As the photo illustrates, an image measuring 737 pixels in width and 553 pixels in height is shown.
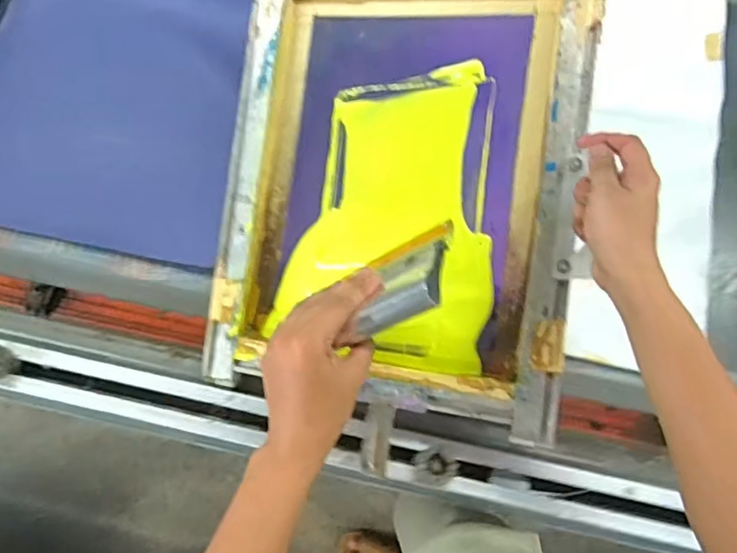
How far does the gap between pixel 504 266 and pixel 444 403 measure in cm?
15.0

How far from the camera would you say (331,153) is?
2.118 feet

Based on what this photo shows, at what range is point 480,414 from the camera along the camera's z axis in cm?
55.8

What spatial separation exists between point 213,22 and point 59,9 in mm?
208

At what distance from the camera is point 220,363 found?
0.641 meters

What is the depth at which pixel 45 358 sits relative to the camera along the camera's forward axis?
656 millimetres

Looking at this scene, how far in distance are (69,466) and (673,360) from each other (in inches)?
57.93

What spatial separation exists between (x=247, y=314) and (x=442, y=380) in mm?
238

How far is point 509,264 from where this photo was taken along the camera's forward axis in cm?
58.4

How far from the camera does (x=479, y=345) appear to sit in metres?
0.589

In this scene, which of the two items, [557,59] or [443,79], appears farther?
[443,79]

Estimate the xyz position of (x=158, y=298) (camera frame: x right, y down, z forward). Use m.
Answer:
(-0.258, 0.027, 0.709)

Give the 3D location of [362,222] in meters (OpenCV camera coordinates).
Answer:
(-0.007, -0.060, 0.636)

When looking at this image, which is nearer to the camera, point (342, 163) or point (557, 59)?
point (557, 59)

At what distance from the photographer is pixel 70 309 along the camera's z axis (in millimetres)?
1096

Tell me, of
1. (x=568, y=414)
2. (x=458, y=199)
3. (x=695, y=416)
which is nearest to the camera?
(x=695, y=416)

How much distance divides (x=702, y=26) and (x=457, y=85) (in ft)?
1.398

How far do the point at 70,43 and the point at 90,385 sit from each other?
0.453 m

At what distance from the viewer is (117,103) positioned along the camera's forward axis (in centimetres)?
76.1

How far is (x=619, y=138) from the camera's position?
1.652ft

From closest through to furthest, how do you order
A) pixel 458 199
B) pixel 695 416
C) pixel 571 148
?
pixel 695 416 → pixel 571 148 → pixel 458 199

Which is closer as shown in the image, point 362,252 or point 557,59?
point 557,59

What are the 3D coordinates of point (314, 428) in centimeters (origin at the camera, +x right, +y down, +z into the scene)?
(-4.0, 11.3, 42.8)
